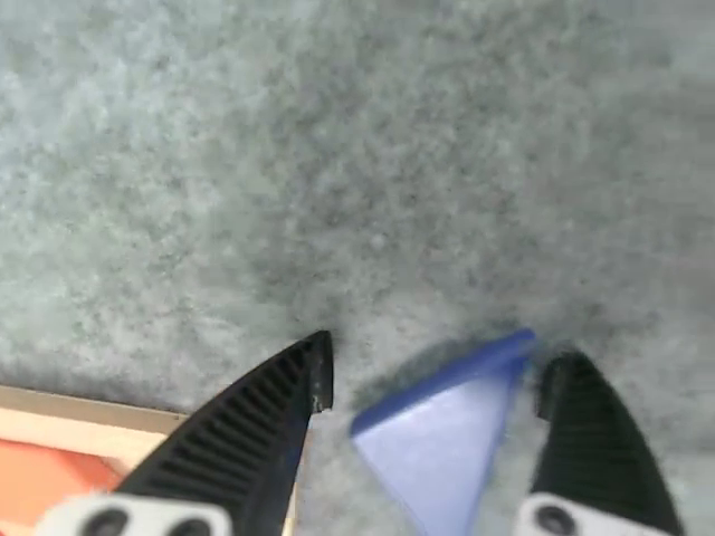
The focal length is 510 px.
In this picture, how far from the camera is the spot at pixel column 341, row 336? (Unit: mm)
124 mm.
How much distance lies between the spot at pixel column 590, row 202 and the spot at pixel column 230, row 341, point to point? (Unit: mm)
90 mm.
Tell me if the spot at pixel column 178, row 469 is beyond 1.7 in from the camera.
Yes.
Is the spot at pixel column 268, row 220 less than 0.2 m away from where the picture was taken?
Yes.
